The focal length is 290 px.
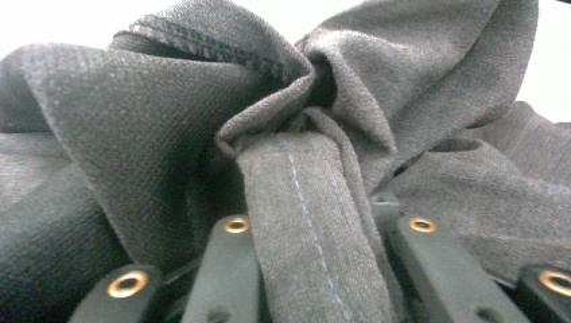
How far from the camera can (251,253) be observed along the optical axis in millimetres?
68

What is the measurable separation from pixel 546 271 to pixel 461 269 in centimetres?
1.8

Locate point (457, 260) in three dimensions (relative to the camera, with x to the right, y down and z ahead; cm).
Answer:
(3.8, 2.2, 6.4)

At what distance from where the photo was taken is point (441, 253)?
0.07 m

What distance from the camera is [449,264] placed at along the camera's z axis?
0.06m

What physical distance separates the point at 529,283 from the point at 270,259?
0.05m

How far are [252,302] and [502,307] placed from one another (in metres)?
0.04

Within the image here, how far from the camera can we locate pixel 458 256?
6.5 centimetres

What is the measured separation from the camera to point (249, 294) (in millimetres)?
56

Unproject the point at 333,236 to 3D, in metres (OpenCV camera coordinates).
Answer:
(0.011, 0.017, 0.067)

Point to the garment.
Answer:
[133, 121]

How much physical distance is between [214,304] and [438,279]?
0.04 meters

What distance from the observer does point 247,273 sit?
6.2cm

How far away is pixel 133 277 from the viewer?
0.06 m

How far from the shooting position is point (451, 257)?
6.5 cm
